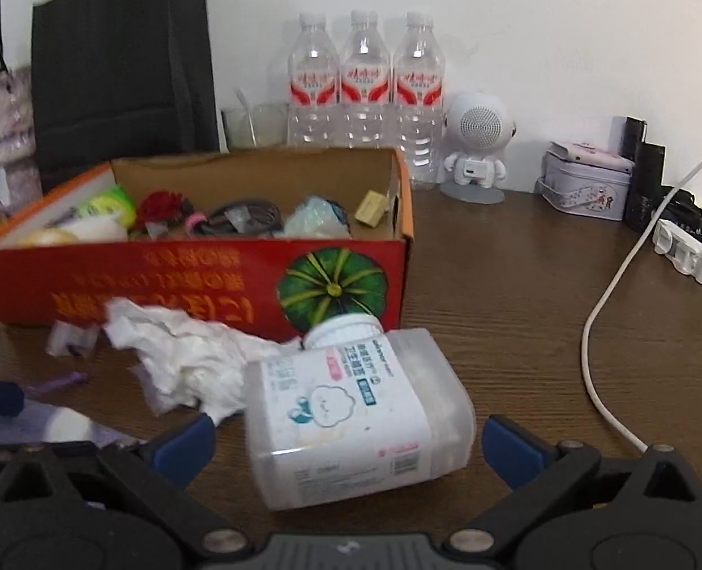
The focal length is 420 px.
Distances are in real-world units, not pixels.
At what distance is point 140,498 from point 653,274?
1.466 ft

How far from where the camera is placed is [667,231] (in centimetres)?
37.2

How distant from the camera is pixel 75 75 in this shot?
421mm

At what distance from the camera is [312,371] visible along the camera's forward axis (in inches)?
6.62

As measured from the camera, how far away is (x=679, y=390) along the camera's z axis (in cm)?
20.6

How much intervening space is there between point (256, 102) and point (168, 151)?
0.139m

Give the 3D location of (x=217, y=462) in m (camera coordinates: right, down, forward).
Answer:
(-0.063, 0.082, 0.177)

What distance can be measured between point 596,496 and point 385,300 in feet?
0.536

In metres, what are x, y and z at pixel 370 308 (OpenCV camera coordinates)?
(0.011, 0.013, 0.230)

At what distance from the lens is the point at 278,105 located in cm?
50.6

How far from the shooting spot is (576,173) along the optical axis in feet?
1.475

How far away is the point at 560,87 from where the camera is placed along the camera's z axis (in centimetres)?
46.6

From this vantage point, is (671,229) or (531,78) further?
(531,78)

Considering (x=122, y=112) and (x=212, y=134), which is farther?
(x=212, y=134)

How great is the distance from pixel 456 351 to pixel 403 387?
10.0 cm

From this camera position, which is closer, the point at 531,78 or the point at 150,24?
the point at 150,24

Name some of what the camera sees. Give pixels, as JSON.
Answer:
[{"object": "clear plastic jar", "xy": [354, 414]}]

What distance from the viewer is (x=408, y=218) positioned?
0.754ft
